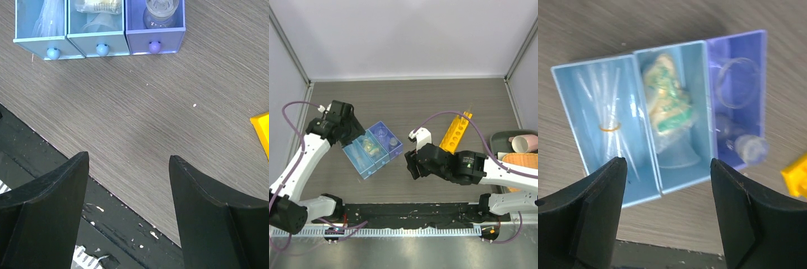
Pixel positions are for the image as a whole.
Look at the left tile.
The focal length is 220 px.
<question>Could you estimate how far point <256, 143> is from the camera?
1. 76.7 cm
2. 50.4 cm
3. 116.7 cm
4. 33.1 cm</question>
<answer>4</answer>
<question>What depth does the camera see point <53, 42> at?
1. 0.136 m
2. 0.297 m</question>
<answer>2</answer>
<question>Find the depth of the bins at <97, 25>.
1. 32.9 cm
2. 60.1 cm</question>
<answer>1</answer>
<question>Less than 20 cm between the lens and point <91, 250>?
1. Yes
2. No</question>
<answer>2</answer>
